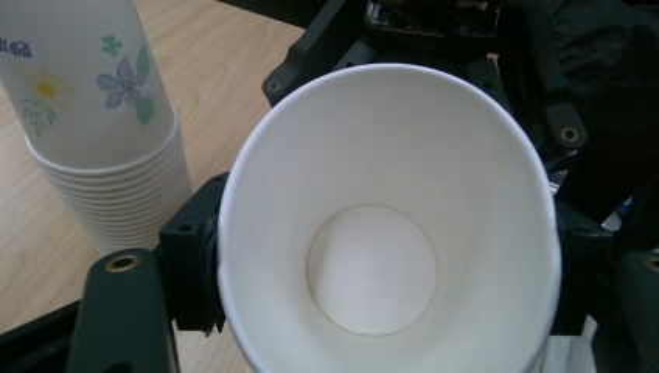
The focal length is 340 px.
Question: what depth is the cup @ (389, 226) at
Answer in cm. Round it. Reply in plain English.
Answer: By my estimate, the cup @ (389, 226) is 12 cm from the camera.

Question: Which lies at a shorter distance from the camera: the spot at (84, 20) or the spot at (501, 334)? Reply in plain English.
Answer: Between the spot at (84, 20) and the spot at (501, 334), the one closer to the camera is the spot at (501, 334).

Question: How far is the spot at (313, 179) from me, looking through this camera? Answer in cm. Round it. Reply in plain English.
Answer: Looking through the camera, the spot at (313, 179) is about 10 cm away.

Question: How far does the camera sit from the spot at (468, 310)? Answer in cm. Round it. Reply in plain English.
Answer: The spot at (468, 310) sits 8 cm from the camera.

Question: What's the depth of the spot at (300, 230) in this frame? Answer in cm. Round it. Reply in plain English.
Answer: Measured from the camera, the spot at (300, 230) is 10 cm away.

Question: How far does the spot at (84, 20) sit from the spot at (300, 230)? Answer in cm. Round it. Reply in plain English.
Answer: A string stretched from the spot at (300, 230) to the spot at (84, 20) would measure 12 cm.

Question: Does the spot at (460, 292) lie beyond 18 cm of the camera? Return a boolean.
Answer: False

